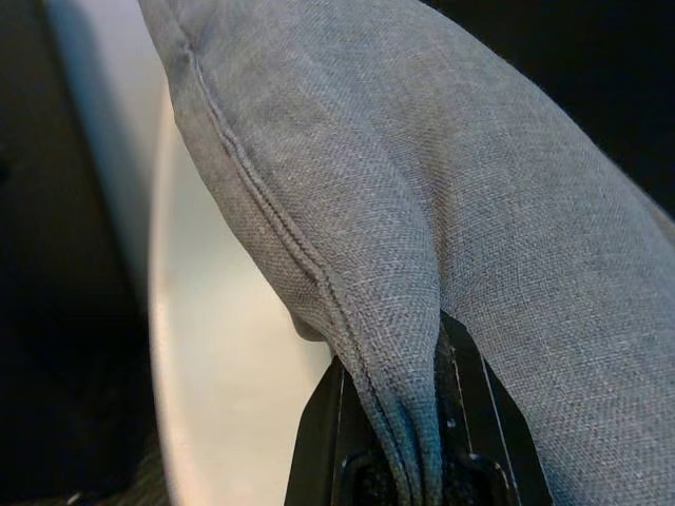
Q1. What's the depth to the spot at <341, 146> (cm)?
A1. Approx. 10.6 centimetres

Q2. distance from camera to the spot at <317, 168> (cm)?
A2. Approx. 10.2 centimetres

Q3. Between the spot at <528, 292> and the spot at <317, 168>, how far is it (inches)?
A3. Approx. 2.4 inches

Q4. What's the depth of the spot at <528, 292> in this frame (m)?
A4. Approx. 0.106 metres

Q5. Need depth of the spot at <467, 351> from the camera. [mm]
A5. Approx. 79 millimetres

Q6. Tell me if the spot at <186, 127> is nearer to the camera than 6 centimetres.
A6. No

